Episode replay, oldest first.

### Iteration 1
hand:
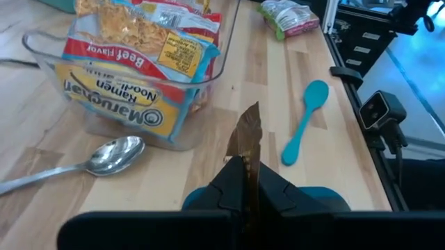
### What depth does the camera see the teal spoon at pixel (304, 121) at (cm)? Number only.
31.8


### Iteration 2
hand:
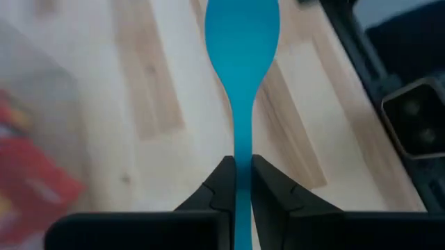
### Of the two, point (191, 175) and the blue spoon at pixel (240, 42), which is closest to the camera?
blue spoon at pixel (240, 42)


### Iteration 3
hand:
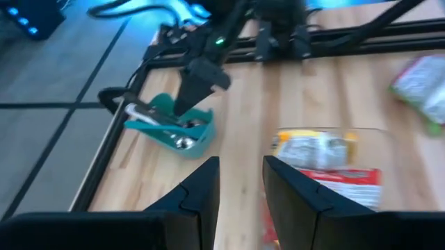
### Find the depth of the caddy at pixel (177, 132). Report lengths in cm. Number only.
44.8

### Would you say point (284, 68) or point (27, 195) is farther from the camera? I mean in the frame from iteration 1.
point (284, 68)

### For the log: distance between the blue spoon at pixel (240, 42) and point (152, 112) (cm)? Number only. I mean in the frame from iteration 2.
10.6

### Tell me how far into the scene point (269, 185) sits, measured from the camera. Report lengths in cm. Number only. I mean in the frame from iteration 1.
7.3

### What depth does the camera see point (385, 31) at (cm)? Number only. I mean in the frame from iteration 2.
18.4

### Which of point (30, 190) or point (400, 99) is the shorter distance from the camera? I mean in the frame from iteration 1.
point (30, 190)

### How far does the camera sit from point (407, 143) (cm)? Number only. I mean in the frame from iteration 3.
37.0

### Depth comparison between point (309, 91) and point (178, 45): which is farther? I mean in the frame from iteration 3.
point (178, 45)

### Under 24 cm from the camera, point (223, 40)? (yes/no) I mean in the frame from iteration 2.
Yes

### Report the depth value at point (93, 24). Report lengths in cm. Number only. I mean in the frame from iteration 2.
20.9

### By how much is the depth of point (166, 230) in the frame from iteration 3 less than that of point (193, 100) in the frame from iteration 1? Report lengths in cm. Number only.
20.8

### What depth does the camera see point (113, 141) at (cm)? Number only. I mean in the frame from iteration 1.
23.4

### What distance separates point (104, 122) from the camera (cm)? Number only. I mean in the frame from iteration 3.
177.2

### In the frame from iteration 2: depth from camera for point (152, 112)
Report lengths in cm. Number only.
18.4

